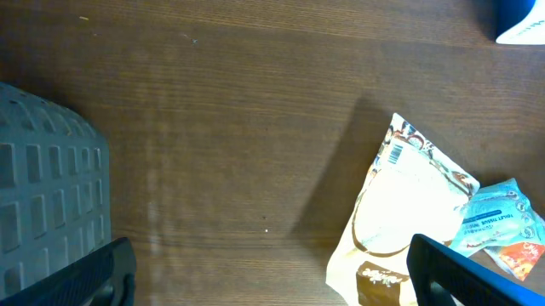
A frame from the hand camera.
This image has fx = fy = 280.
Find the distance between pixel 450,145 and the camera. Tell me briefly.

It's roughly 353 mm from the lens.

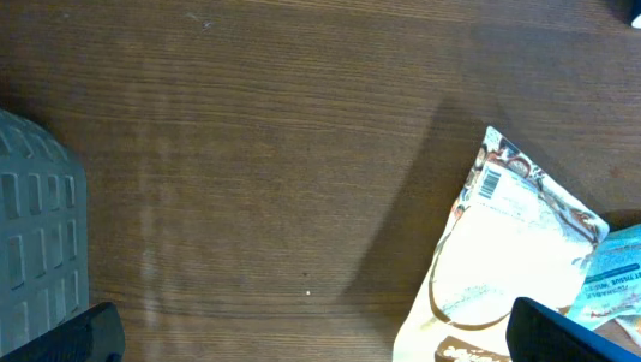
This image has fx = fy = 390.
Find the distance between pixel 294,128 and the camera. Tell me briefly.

It's roughly 333 mm from the lens.

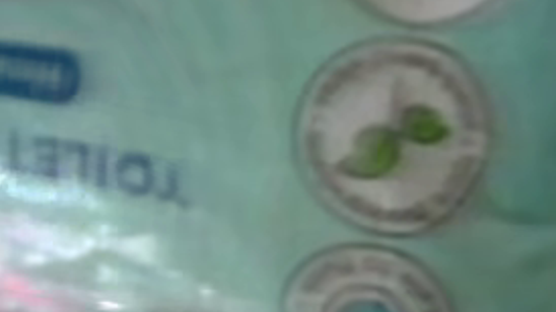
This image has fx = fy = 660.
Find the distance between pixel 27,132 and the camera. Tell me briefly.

It's roughly 66 mm from the lens.

